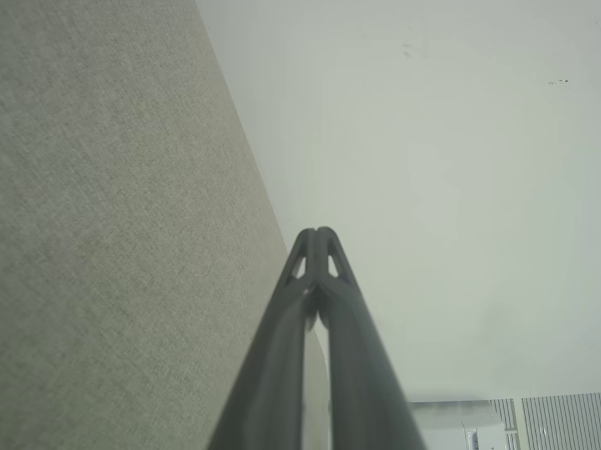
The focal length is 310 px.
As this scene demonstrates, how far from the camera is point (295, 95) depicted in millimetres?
555

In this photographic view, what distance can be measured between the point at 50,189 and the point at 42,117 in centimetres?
3.4

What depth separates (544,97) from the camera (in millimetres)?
505

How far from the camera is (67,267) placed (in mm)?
155

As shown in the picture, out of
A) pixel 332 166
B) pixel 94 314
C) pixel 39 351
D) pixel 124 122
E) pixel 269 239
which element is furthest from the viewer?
pixel 332 166

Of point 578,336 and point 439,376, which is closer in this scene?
point 578,336

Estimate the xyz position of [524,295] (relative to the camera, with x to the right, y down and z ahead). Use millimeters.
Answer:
(613, 194, 786)

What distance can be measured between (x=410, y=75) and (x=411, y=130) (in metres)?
0.10

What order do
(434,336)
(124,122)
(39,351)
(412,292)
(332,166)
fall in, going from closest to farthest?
(39,351), (124,122), (332,166), (412,292), (434,336)

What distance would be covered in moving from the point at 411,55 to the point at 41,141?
523 millimetres

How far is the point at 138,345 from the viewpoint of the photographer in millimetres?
190

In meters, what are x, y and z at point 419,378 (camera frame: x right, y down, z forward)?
(0.419, 0.543, 1.059)

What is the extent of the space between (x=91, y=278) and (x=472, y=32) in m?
0.60

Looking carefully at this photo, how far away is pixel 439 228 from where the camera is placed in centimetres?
69.4

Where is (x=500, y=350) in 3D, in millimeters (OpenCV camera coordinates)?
(628, 399, 914)

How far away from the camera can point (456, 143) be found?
0.57 meters

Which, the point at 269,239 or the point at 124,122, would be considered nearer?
the point at 124,122

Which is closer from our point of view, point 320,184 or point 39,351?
point 39,351

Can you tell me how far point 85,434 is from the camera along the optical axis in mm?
157

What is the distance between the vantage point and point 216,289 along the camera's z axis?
0.28 meters

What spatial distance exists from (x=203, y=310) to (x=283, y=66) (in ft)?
1.45

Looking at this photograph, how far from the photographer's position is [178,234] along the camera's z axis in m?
0.24

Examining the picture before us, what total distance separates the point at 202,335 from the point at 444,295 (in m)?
0.75
